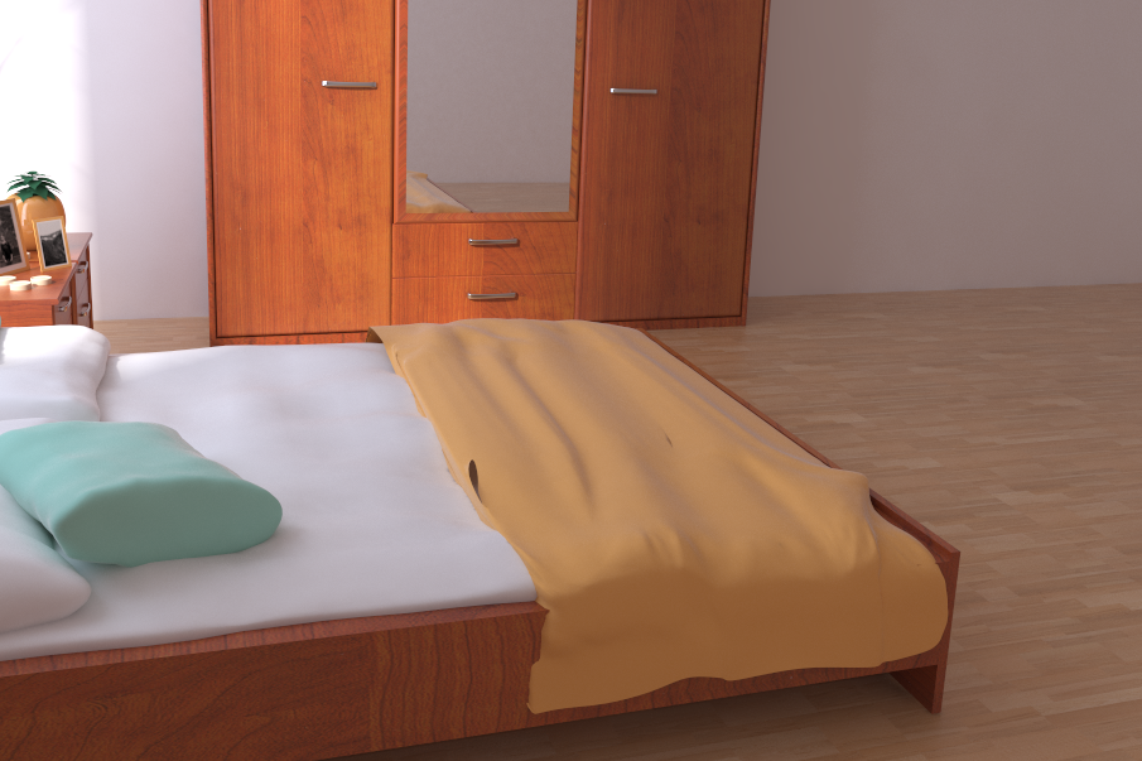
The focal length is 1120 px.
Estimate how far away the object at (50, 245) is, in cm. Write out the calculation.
Edge pixels: (49, 219), (56, 268)
Real span ~ 13.3 cm
Span in the image = sqrt((56 - 49)**2 + (268 - 219)**2) = 49 px
Depth = focal length * real span / span in the image = 1120 * 13.3 / 49 = 304.0 cm
